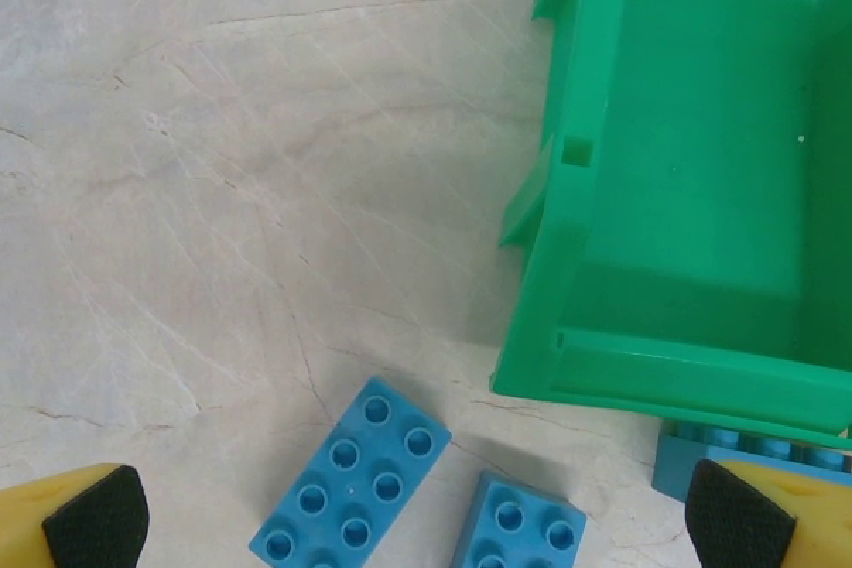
[request] In the picture, is moving to the green container @ <688, 218> from the centre a move away from or towards the right edge?
[reply] towards
[request] Seen from the camera, which direction should I sweep my arm to get from the blue brick @ <684, 442> over to the blue lego @ <361, 478>: right or left?
[reply] left
[request] After rotating the image a quarter turn to the right, would the blue brick @ <684, 442> sit above or below the blue lego @ <361, 478>?
[reply] below
